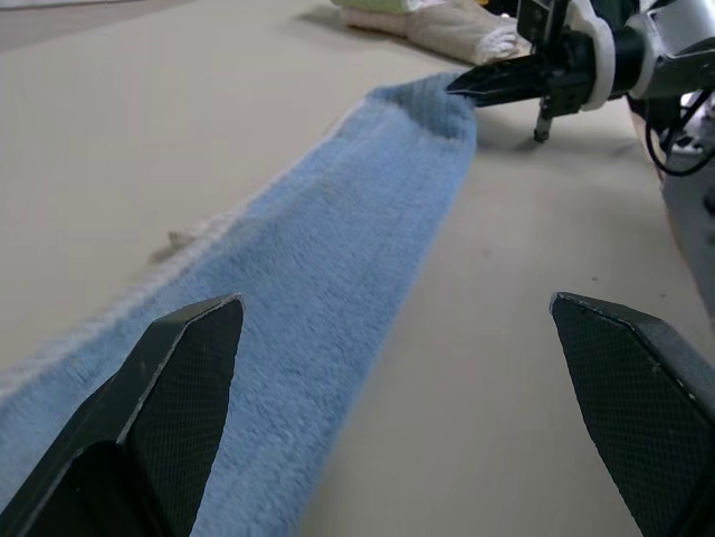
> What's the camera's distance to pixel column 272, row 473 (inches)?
I'd say 5.3 in.
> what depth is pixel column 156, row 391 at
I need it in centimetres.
About 6.2 cm from the camera.
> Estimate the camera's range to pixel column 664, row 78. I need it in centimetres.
Pixel column 664, row 78 sits about 32.5 cm away.
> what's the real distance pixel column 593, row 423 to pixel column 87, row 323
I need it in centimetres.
My estimate is 17.9 cm.
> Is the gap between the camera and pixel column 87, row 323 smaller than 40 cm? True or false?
true
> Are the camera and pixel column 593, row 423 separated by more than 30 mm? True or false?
true
